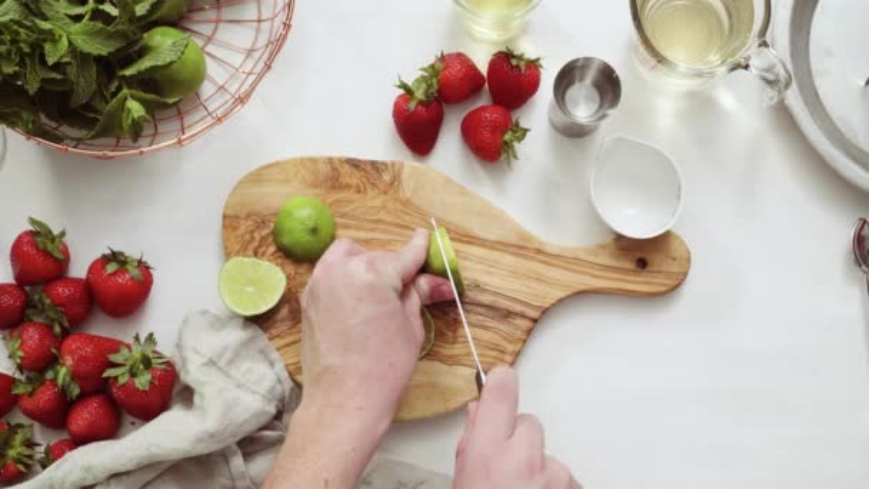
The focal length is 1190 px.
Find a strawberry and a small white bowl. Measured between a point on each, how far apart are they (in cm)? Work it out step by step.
Strawberry: pixel (419, 112), depth: about 76.6 cm
Small white bowl: pixel (636, 188), depth: about 78.1 cm
Gap in the image plane: about 15.0 cm
Depth gap = 78.1 - 76.6 = 1.5 cm
Total distance = sqrt(gap in the image plane^2 + depth gap^2) = sqrt(15.0^2 + 1.5^2) = 15.1 cm
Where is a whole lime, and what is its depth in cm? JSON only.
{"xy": [177, 70], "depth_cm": 74.2}
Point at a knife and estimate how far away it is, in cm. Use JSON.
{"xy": [460, 310], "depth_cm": 73.3}
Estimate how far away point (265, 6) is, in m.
0.80
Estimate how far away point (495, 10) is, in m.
0.78
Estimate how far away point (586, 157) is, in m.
0.80
